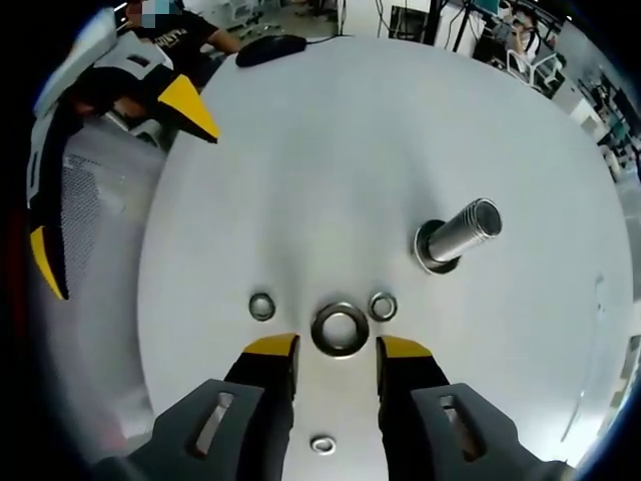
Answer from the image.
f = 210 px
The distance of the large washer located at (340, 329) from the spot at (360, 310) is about 0.017 metres.
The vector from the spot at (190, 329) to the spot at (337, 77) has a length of 0.290 metres.
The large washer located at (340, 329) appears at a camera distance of 0.125 metres.
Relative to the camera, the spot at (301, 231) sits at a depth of 0.143 metres.
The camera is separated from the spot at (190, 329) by 0.130 metres.
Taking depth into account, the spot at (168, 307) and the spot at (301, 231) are 0.131 metres apart.
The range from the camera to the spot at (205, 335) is 0.128 metres.
